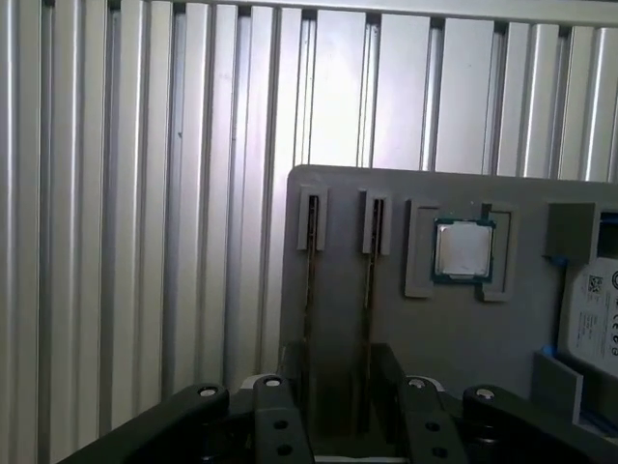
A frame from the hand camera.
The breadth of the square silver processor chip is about 0.032 m.
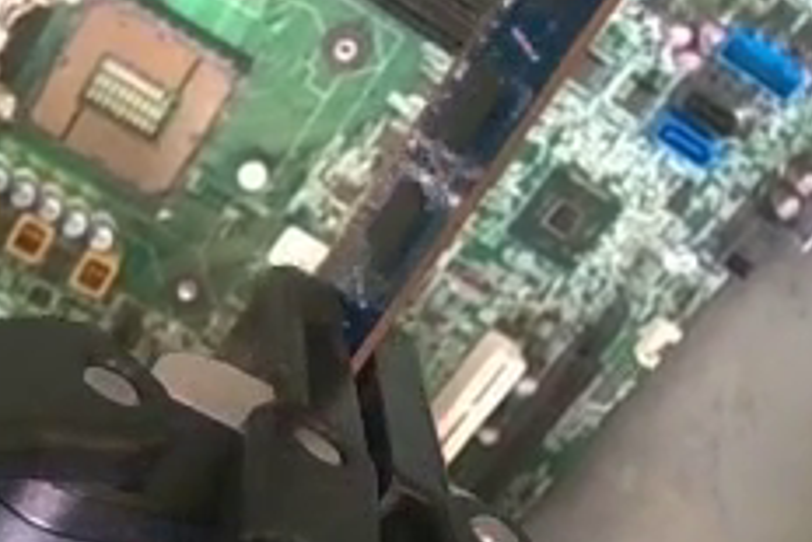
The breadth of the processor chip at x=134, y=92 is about 0.039 m.
